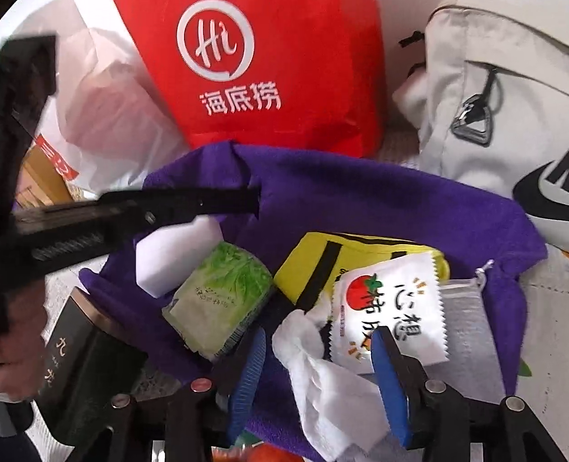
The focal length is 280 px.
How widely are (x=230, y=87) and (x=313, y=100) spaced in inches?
3.26

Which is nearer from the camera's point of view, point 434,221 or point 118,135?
point 434,221

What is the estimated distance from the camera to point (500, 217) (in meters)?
0.158

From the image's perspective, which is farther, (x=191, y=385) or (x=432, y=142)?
(x=432, y=142)

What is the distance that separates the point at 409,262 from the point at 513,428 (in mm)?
107

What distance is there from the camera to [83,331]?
0.161 meters

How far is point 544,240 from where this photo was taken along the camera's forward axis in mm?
152

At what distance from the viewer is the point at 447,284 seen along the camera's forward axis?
0.128 metres

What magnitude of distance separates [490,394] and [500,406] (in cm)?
5.6

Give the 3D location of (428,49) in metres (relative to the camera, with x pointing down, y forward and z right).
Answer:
(-0.154, 0.170, 0.110)

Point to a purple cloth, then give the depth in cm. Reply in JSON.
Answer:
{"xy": [357, 189], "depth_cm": 23.4}

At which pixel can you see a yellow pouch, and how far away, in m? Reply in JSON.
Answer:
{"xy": [312, 262], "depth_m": 0.183}

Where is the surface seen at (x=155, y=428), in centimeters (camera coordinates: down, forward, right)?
(5.6, 6.0, -4.0)

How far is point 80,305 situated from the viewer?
17.9 centimetres

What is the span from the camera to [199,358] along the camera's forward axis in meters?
0.168

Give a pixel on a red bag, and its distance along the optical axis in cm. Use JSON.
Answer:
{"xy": [266, 45], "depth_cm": 18.5}

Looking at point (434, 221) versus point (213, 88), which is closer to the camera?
point (434, 221)

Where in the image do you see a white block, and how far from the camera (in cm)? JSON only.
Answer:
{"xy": [162, 248], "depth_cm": 21.9}

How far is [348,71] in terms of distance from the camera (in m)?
0.182

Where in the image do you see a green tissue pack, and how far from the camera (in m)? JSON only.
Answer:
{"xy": [221, 297], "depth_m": 0.182}

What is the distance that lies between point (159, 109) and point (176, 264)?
0.786ft

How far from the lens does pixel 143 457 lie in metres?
0.052

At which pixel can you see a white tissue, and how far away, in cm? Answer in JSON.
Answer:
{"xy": [325, 388], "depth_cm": 11.8}
